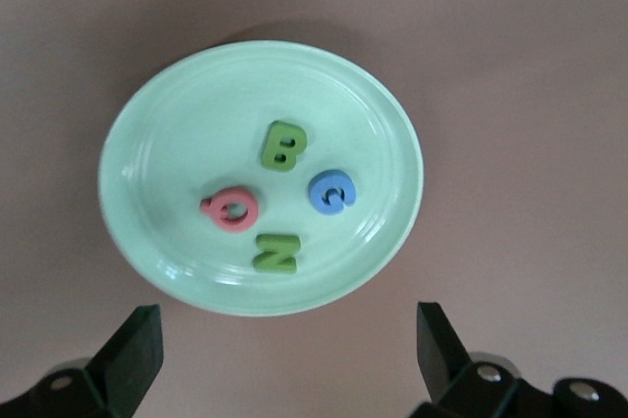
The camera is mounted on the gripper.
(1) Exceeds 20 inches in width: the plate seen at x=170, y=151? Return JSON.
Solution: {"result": false}
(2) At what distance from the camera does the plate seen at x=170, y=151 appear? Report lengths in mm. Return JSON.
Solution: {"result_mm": 270}
